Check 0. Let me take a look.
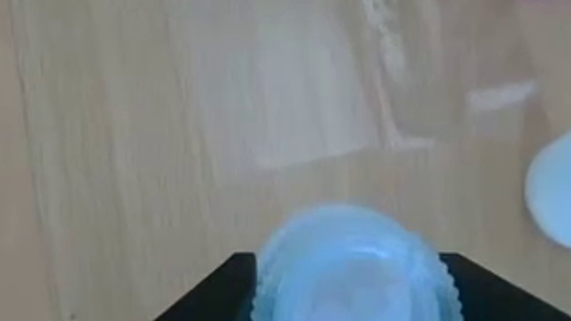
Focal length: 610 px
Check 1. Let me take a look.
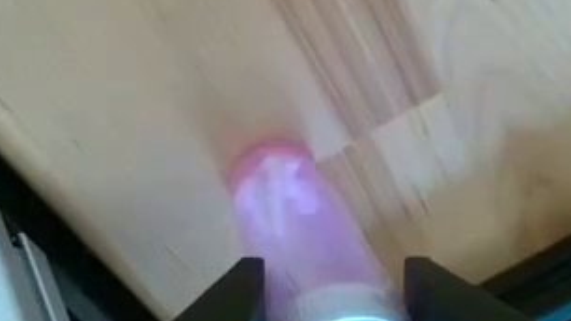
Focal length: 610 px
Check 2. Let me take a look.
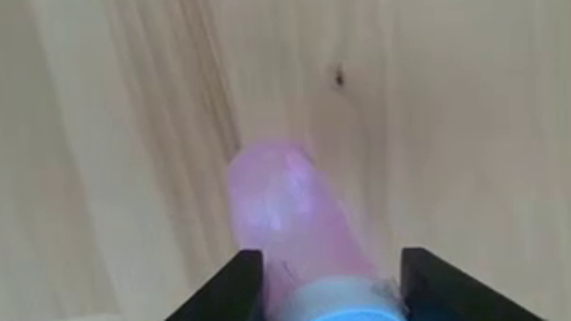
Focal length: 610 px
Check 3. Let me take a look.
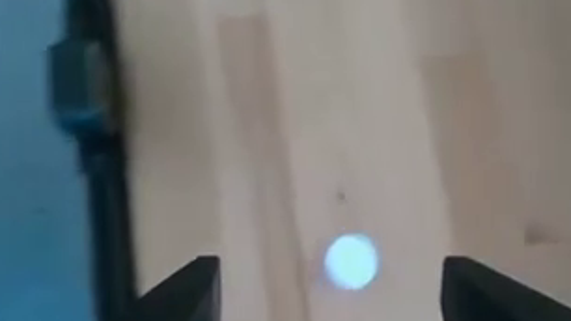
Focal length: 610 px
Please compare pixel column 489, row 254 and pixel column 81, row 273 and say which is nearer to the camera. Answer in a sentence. Pixel column 489, row 254 is closer to the camera.
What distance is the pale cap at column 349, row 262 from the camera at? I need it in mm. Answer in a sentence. It's roughly 307mm from the lens.
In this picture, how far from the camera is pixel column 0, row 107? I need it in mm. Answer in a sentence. It's roughly 1175mm from the lens.
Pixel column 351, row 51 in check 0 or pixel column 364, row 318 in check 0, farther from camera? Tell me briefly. Pixel column 351, row 51 in check 0, by depth.
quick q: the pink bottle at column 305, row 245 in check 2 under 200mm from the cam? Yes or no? yes
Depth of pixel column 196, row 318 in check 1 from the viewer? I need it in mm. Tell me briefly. Maybe 77mm.
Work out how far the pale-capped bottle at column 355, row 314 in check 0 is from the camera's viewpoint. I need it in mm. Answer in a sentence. It's roughly 87mm from the lens.
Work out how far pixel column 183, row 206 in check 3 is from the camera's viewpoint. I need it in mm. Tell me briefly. Estimated at 369mm.
